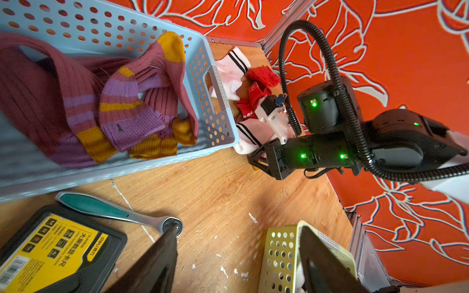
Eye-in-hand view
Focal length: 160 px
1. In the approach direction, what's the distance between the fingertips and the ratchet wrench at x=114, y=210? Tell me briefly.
Around 3.3 inches to go.
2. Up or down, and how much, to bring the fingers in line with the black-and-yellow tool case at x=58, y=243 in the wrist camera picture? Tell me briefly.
Should be 2.7 inches down.
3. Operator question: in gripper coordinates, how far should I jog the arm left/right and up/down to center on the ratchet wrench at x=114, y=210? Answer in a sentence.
It's 6.1 inches left and 3.0 inches down.
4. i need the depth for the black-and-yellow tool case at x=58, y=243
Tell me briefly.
Maybe 6.3 inches.
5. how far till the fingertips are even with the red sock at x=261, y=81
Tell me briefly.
About 16.6 inches, forward only.
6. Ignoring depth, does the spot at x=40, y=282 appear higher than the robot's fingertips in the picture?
No.
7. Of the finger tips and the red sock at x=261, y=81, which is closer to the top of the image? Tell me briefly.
The red sock at x=261, y=81 is nearer the top of the image than the finger tips.
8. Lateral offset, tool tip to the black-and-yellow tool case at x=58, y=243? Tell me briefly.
Approximately 6.9 inches left.
